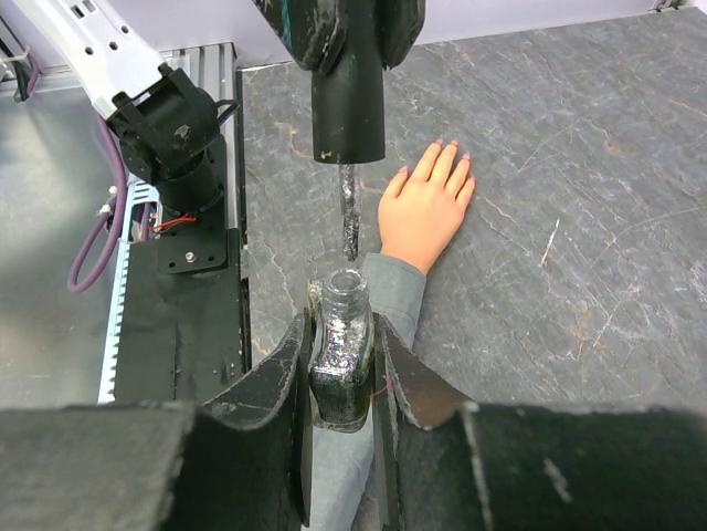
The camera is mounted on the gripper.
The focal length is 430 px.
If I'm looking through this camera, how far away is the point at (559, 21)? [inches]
27.8 in
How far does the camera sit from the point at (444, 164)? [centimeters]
47.5 cm
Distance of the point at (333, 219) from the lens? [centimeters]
47.2 cm
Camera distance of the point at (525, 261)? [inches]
17.0 in
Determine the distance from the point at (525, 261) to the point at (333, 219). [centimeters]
20.4 cm
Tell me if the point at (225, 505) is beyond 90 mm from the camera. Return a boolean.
false
